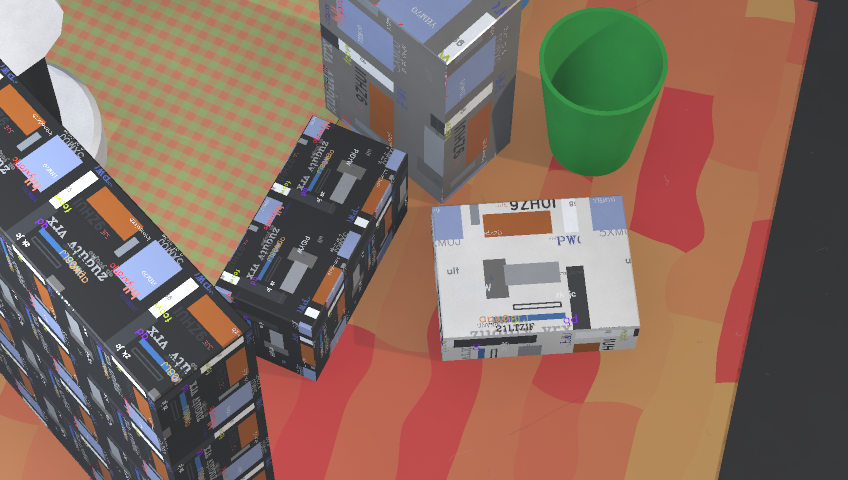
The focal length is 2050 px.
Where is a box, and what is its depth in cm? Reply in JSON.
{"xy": [316, 244], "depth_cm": 116.6}
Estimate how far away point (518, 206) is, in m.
1.221
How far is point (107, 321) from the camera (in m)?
0.887
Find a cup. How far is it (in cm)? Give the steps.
Location: (599, 79)
Opposite edges: (557, 160), (625, 12)
Span in pixels = √((625 − 557)² + (160 − 12)²) = 163 px
Physical span ≈ 10.4 cm
Distance = focal length × physical span / span in pixels = 2050 × 10.4 / 163 = 130.8 cm
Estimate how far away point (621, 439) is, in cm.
118.7
